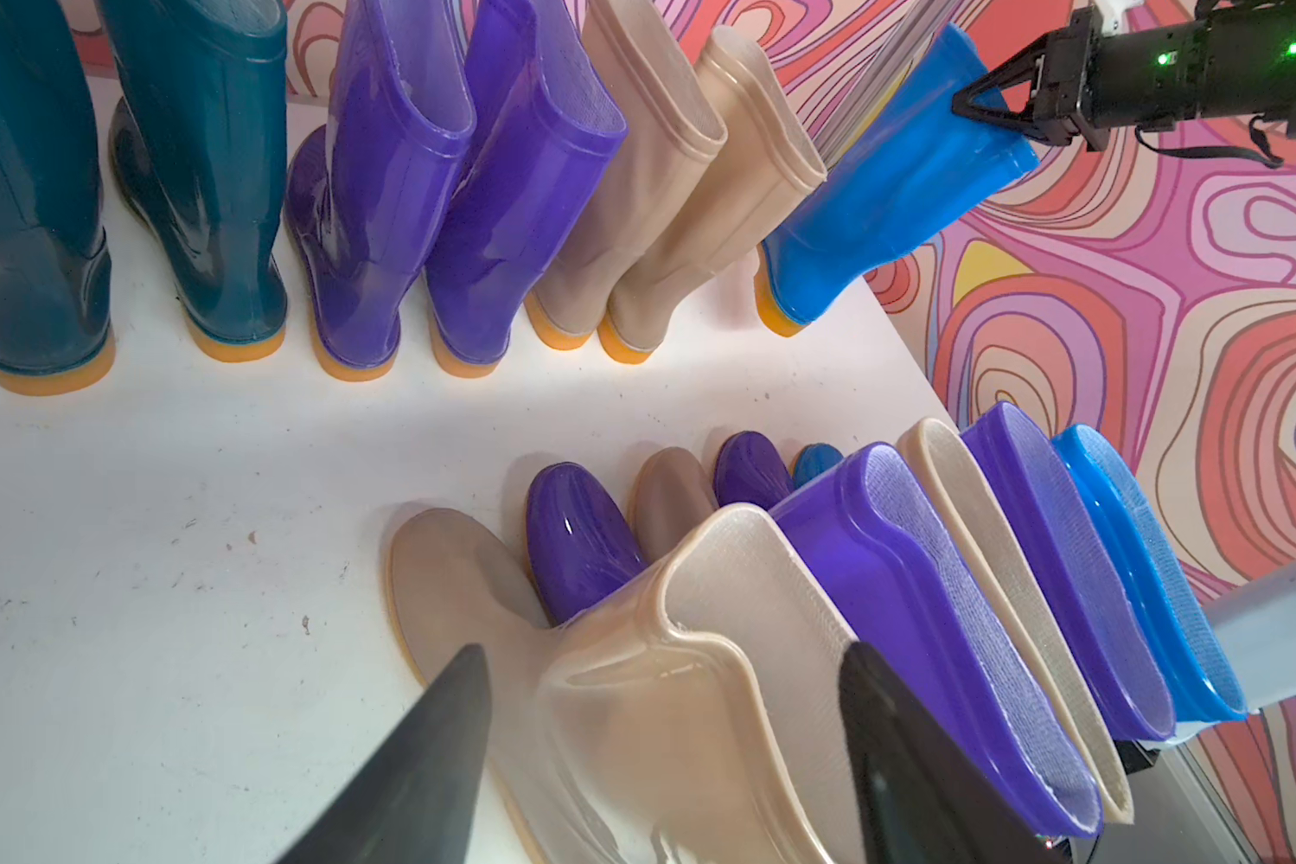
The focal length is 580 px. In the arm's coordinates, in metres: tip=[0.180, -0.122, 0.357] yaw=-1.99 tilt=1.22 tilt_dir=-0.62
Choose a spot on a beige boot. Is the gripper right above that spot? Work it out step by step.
Beige boot: at (768, 169)
Where the gripper would land: (379, 812)
Error right in the image ≈ 0.134 m
Error up in the image ≈ 0.343 m
Image right, in the arm's axes = (cos(yaw), sin(yaw)) = (cos(-1.99), sin(-1.99)) = (-0.407, -0.913)
Image up, in the arm's axes = (-sin(yaw), cos(yaw)) = (0.913, -0.407)
Move = error right × image right + error up × image up = 0.134 × (-0.407, -0.913) + 0.343 × (0.913, -0.407) = (0.259, -0.262) m
Goal = tip + move = (0.180, -0.122) + (0.259, -0.262) = (0.439, -0.384) m
Distance to move = √(0.259² + (-0.262)²) = 0.368 m
Lined up (within 0.02 m)? 0.368 ≥ 0.02, so no
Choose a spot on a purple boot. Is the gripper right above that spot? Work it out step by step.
Purple boot: at (376, 169)
Where the gripper would land: (379, 812)
Error right in the image ≈ -0.098 m
Error up in the image ≈ 0.233 m
Image right, in the arm's axes = (cos(yaw), sin(yaw)) = (cos(-1.99), sin(-1.99)) = (-0.407, -0.913)
Image up, in the arm's axes = (-sin(yaw), cos(yaw)) = (0.913, -0.407)
Move = error right × image right + error up × image up = -0.098 × (-0.407, -0.913) + 0.233 × (0.913, -0.407) = (0.253, -0.005) m
Goal = tip + move = (0.180, -0.122) + (0.253, -0.005) = (0.433, -0.127) m
Distance to move = √(0.253² + (-0.005)²) = 0.253 m
Lined up (within 0.02 m)? 0.253 ≥ 0.02, so no
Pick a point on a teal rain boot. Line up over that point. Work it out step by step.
Teal rain boot: at (1, 252)
Where the gripper would land: (379, 812)
Error right in the image ≈ -0.241 m
Error up in the image ≈ 0.186 m
Image right, in the arm's axes = (cos(yaw), sin(yaw)) = (cos(-1.99), sin(-1.99)) = (-0.407, -0.913)
Image up, in the arm's axes = (-sin(yaw), cos(yaw)) = (0.913, -0.407)
Move = error right × image right + error up × image up = -0.241 × (-0.407, -0.913) + 0.186 × (0.913, -0.407) = (0.268, 0.144) m
Goal = tip + move = (0.180, -0.122) + (0.268, 0.144) = (0.448, 0.022) m
Distance to move = √(0.268² + 0.144²) = 0.304 m
Lined up already (within 0.02 m)? 0.304 ≥ 0.02, so no
